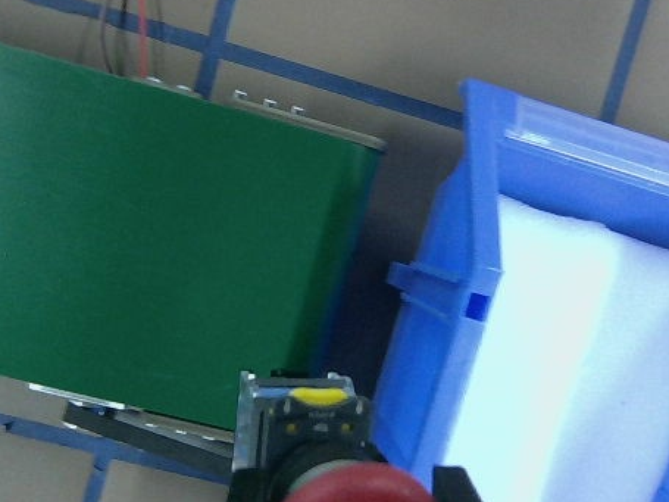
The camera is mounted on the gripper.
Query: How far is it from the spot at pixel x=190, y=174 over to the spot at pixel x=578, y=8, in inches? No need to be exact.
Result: 10 inches
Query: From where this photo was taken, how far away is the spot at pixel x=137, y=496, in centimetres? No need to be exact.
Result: 39 centimetres
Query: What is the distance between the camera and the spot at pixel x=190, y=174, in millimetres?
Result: 318 millimetres
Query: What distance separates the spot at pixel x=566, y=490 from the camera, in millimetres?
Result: 395 millimetres
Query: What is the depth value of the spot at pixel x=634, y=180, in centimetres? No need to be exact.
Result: 35 centimetres
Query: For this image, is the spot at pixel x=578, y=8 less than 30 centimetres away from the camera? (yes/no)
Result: no
